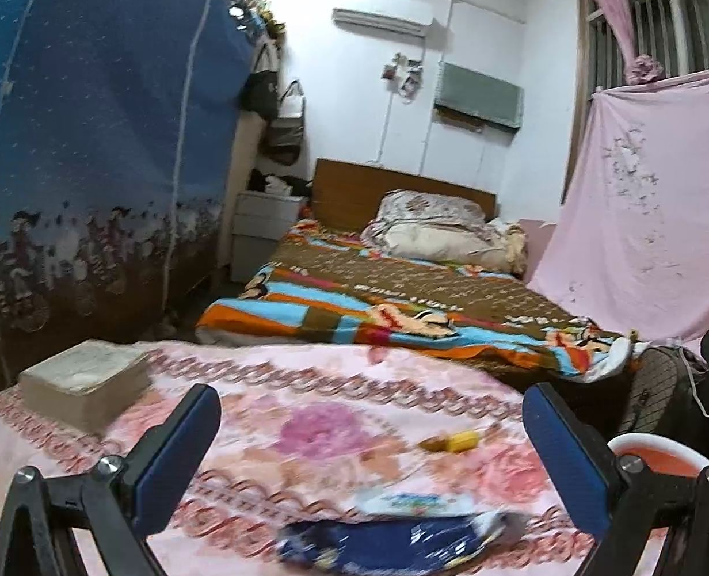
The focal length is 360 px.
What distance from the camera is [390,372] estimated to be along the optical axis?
363 millimetres

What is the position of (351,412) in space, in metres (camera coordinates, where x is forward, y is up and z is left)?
(0.298, -0.109, 0.003)

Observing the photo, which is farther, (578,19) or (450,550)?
(578,19)

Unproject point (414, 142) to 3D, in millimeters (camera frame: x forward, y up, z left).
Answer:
(2542, 1122, -456)

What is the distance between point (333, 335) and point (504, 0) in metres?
3.358

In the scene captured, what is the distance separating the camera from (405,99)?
2450 millimetres

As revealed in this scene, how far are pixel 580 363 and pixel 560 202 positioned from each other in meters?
1.420

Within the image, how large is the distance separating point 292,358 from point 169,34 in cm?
110.1

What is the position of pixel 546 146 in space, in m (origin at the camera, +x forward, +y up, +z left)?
(2.000, 0.960, -1.286)

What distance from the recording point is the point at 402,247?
79.45 inches

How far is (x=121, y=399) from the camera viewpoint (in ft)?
0.843

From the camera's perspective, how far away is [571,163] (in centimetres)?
170.2

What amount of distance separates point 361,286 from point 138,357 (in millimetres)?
983

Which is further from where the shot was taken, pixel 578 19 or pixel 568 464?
pixel 578 19

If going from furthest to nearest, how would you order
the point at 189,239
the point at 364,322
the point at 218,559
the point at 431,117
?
the point at 431,117 → the point at 189,239 → the point at 364,322 → the point at 218,559

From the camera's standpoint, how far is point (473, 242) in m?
2.118

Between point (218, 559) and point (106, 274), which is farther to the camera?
point (106, 274)

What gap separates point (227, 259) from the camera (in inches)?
84.11

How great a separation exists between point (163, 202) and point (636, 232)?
1889 millimetres

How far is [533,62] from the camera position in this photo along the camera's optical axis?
2.156 metres

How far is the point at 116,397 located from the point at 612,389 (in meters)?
1.064

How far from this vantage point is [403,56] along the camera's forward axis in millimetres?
2344

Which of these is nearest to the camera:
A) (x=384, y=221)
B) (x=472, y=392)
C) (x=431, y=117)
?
(x=472, y=392)
